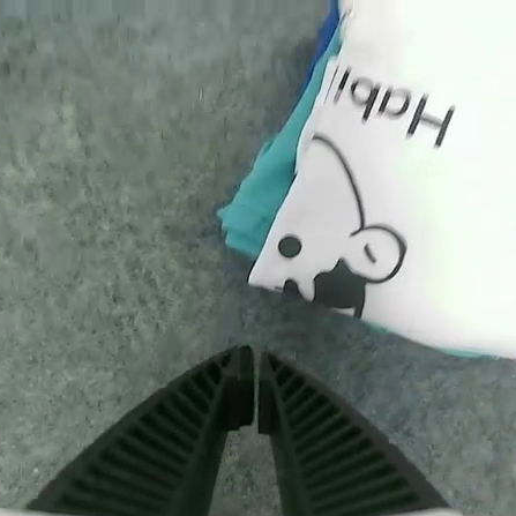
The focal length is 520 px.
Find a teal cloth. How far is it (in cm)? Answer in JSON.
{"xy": [248, 216], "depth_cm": 23.9}
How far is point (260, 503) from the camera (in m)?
0.234
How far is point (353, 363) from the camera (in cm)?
27.4
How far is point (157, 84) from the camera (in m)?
0.283
